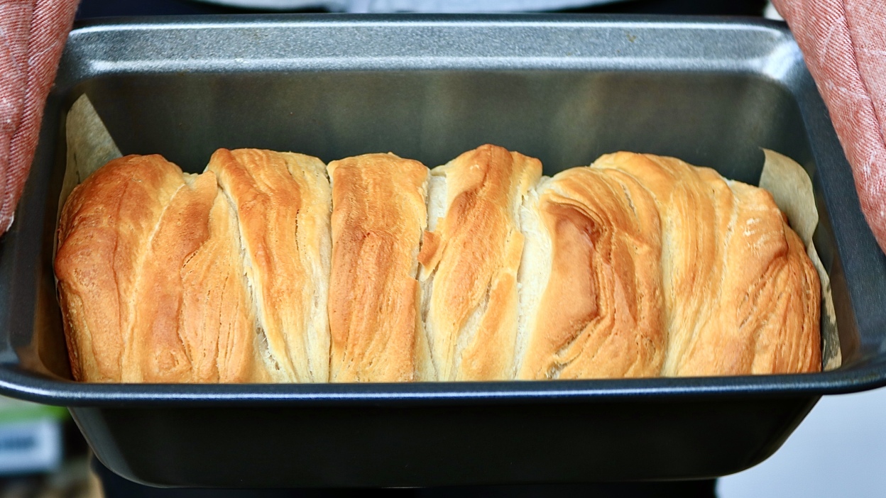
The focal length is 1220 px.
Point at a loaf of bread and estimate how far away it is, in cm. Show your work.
Position in the image: (427, 273)
Endpoints: (55, 267), (815, 278)
Apparent size = sqrt((815 - 55)^2 + (278 - 267)^2) = 760 px
Real size ≈ 23.5 cm
Depth = focal length * real size / apparent size = 1220 * 23.5 / 760 = 37.7 cm
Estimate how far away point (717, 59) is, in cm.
41.4
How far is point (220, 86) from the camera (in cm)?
41.3
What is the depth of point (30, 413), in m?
0.38
